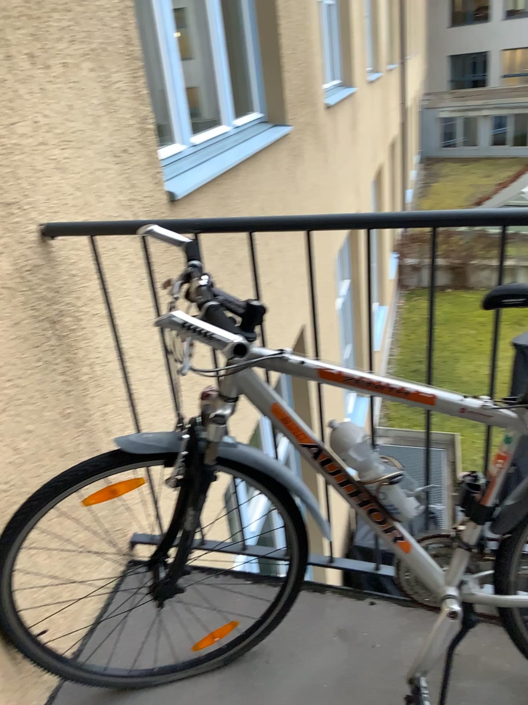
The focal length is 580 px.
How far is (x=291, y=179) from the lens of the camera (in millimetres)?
3648

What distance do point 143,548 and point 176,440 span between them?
12.4 inches

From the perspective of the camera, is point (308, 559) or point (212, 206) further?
point (212, 206)

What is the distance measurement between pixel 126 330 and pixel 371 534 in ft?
2.95

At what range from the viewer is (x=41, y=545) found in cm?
138

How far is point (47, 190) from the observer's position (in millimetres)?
1360

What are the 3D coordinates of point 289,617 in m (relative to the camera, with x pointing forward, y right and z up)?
(1.50, 0.07, -0.70)

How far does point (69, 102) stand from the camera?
1437 millimetres

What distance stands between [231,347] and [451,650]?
90 centimetres

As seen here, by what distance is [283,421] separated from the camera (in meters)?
1.14

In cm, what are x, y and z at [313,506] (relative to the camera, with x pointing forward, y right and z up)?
(125, 11, -35)

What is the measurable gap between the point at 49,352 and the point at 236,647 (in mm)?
858

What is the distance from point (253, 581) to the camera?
1536 millimetres

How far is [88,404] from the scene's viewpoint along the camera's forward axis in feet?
5.11

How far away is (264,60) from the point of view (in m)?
3.47

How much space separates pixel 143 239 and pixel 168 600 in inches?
38.5

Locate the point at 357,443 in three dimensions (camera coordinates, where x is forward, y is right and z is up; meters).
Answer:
(1.13, 0.18, -0.19)

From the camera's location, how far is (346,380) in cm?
109

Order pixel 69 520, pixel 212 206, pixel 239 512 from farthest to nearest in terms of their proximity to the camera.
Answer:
pixel 212 206
pixel 69 520
pixel 239 512

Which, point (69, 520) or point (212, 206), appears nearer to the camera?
point (69, 520)

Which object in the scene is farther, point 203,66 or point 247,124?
point 247,124

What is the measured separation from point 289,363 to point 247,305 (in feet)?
0.44

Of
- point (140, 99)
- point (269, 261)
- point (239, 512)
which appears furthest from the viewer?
point (269, 261)
